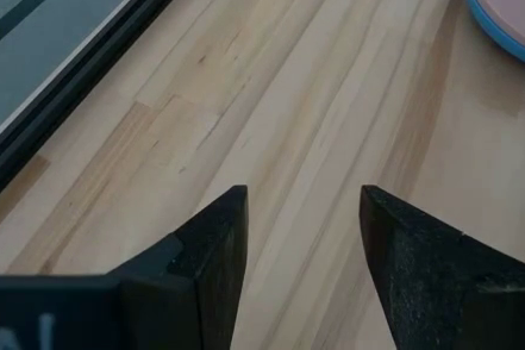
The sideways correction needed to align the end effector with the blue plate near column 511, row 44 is 20.0 cm to the right.
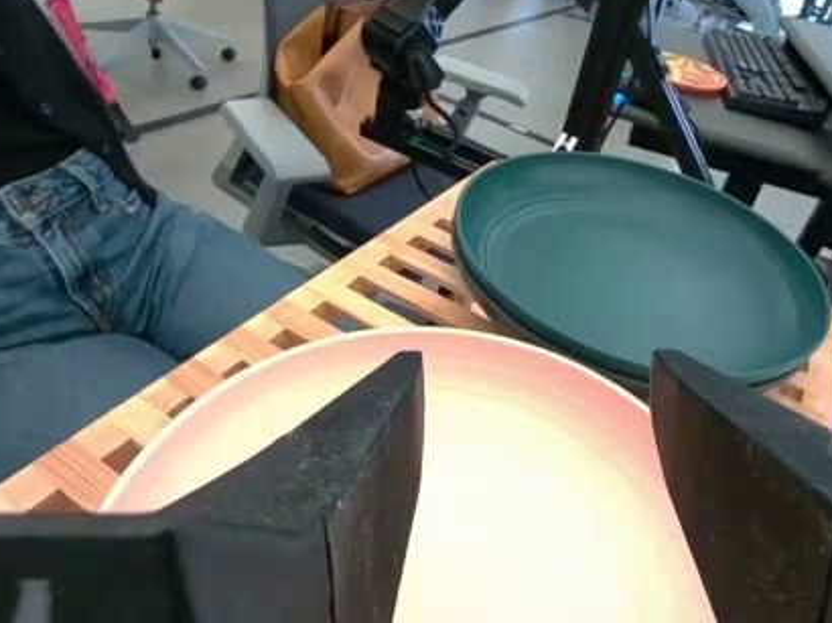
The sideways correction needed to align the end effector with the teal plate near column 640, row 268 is 7.2 cm to the right.
